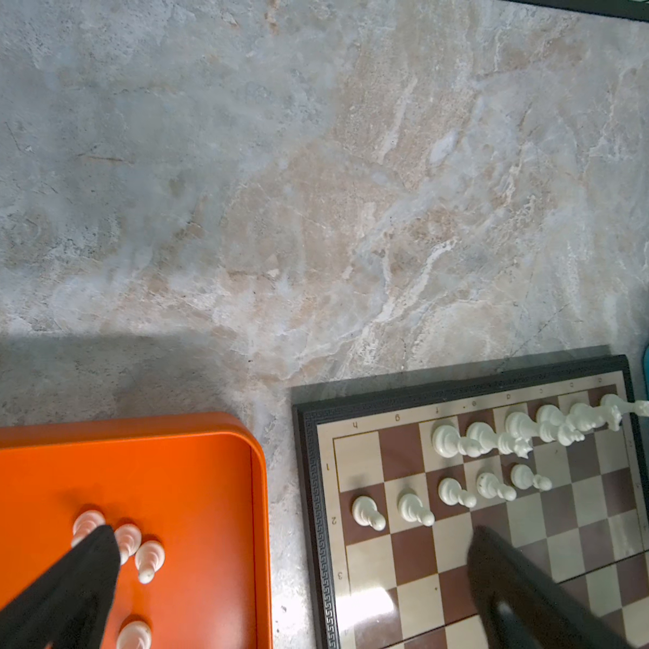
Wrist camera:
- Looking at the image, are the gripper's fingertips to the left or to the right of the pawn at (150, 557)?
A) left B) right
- B)
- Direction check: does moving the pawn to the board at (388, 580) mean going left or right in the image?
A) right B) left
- A)
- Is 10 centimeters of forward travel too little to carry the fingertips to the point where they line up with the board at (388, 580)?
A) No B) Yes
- A)
